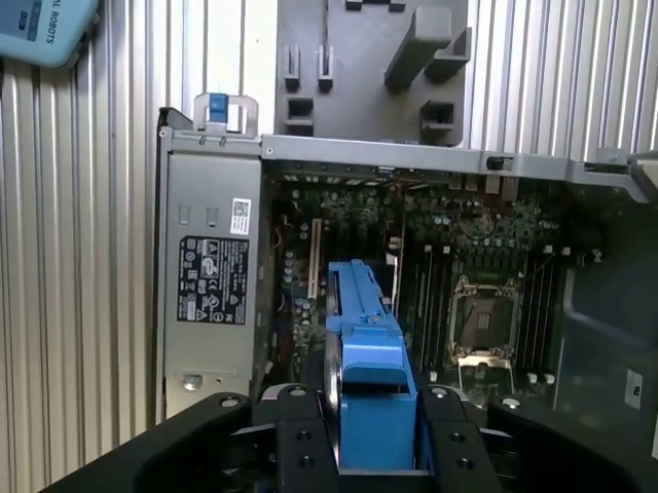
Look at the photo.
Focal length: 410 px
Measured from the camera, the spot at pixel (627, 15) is 18.0 inches away.
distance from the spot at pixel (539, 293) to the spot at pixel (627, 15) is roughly 13.0 inches
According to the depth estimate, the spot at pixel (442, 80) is 17.7 inches from the camera.
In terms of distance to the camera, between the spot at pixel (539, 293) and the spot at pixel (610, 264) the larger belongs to the spot at pixel (539, 293).
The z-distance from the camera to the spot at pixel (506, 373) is 18.5 inches.
